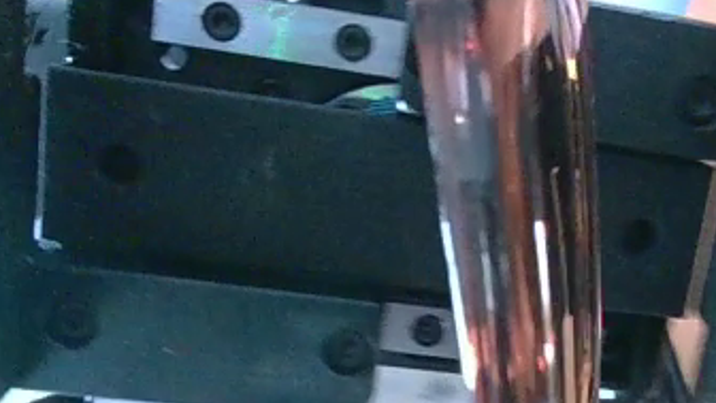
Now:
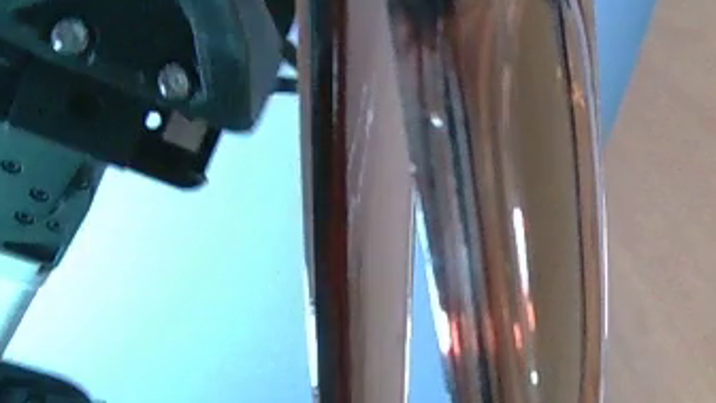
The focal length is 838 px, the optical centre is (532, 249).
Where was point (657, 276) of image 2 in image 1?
out of view
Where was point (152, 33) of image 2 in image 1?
moved
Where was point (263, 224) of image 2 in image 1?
hidden
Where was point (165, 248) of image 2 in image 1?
hidden
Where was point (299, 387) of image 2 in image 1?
hidden
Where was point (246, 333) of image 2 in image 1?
hidden
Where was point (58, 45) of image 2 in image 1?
moved
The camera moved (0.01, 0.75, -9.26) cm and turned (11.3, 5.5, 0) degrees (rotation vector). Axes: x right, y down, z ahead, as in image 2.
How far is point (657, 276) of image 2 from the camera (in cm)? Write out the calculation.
In image 1: out of view, so can't triangulate
Depth by eye ≈ 57.7 cm
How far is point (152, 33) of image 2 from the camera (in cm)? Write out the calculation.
In image 1: it moved, so can't triangulate
Depth by eye ≈ 17.2 cm
